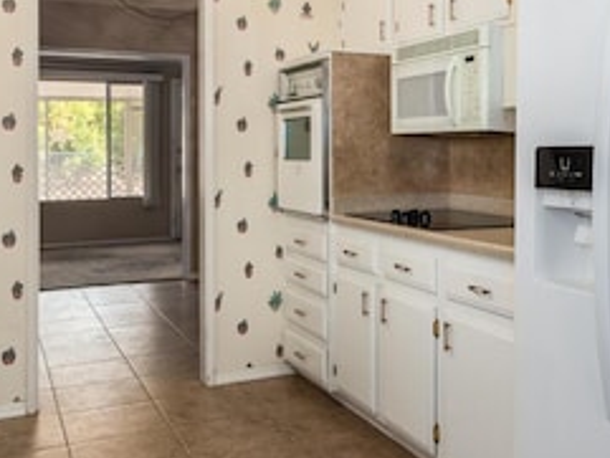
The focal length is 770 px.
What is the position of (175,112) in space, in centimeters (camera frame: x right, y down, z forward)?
(-153, -144, 947)

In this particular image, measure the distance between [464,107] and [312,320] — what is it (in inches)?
61.8

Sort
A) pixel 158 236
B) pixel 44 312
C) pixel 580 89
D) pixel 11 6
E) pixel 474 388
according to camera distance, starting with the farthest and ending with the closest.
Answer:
pixel 158 236
pixel 44 312
pixel 11 6
pixel 474 388
pixel 580 89

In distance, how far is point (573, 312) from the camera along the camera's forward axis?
73.1 inches

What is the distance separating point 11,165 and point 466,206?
89.2 inches

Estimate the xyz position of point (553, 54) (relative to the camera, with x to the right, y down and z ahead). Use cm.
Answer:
(63, -44, 185)

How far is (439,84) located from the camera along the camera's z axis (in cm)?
321

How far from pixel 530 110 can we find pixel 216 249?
268 centimetres

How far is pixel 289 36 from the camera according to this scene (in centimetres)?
440

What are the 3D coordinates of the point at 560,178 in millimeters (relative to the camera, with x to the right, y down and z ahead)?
(628, -125, 1823)

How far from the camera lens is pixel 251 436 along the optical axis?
11.9 ft

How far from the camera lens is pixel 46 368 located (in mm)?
4778

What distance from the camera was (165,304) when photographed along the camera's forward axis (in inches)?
254

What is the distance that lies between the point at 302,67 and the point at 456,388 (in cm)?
196

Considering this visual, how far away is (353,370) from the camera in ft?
12.1

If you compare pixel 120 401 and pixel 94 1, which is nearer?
pixel 120 401

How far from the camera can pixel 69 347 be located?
17.1 ft

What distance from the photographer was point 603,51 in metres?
1.63

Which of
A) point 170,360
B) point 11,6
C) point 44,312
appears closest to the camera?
point 11,6

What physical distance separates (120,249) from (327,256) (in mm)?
6229

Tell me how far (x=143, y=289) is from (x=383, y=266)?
413cm

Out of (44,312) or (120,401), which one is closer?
(120,401)

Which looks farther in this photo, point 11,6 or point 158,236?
point 158,236
